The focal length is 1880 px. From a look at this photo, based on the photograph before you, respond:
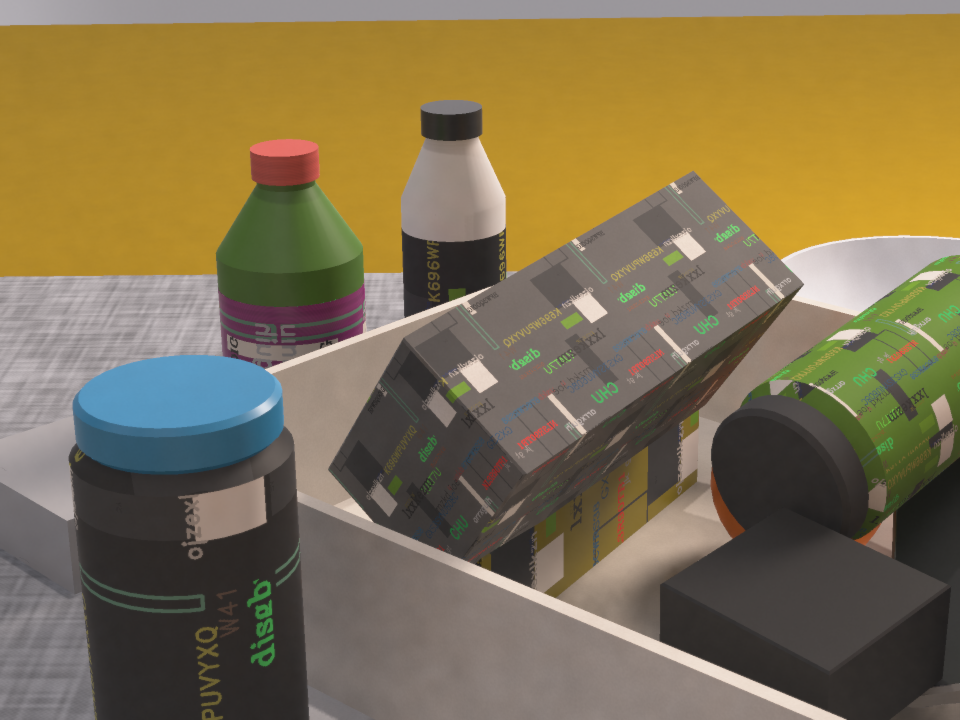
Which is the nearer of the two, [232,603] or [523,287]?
[232,603]

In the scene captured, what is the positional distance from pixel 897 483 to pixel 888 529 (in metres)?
0.147

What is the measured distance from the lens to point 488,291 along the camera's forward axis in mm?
667

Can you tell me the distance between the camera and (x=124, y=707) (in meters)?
0.589

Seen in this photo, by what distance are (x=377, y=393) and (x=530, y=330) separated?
0.058 meters

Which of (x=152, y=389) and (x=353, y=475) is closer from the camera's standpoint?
(x=152, y=389)

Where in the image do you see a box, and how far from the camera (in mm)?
(812, 617), 601 mm

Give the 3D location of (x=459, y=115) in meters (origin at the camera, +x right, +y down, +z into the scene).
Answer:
(-0.010, -0.117, 0.899)

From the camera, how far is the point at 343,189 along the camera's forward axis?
3589 millimetres

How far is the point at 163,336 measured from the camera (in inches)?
41.31

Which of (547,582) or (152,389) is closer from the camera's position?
(152,389)

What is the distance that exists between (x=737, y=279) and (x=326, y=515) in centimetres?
18.4

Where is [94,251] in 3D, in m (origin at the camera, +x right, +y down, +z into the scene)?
(-0.666, -0.187, 3.250)

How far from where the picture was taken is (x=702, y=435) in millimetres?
898

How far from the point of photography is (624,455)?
2.441 ft

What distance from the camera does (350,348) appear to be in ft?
2.678

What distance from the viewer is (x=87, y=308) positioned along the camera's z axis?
109.5 centimetres

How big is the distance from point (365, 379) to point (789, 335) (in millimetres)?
199
